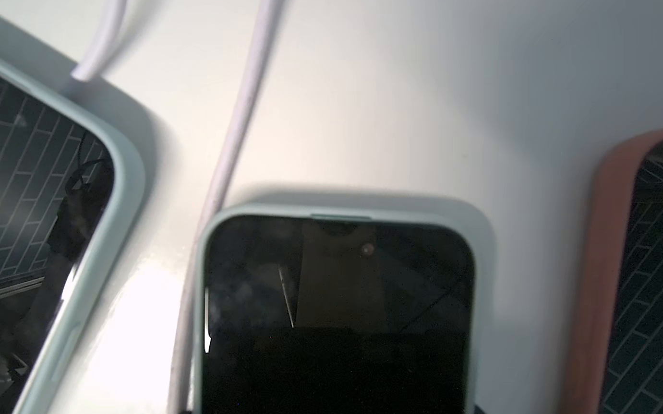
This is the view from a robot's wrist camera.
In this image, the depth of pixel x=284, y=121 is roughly 87 millimeters.
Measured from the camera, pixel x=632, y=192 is 86 millimeters away.
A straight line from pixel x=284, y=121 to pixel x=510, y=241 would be 68 millimeters long.
